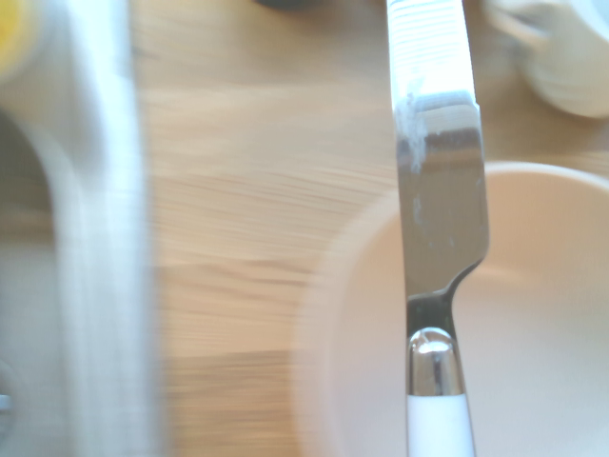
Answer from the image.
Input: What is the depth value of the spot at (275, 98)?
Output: Around 13.1 inches
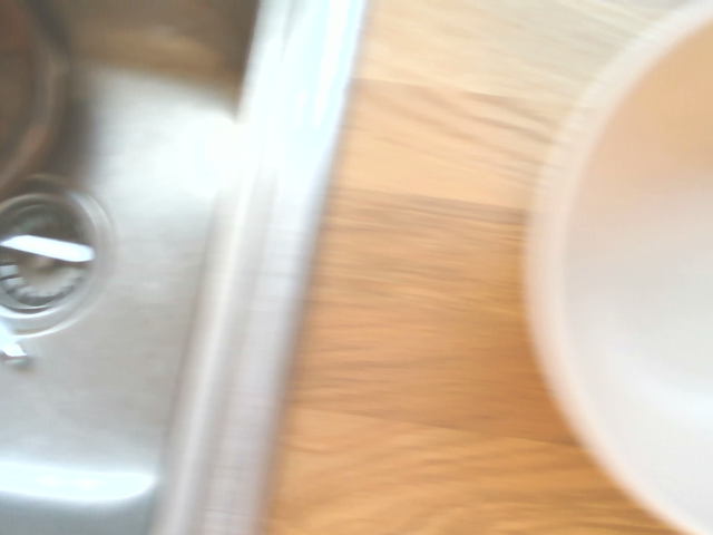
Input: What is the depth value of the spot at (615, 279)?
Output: Around 10.7 inches
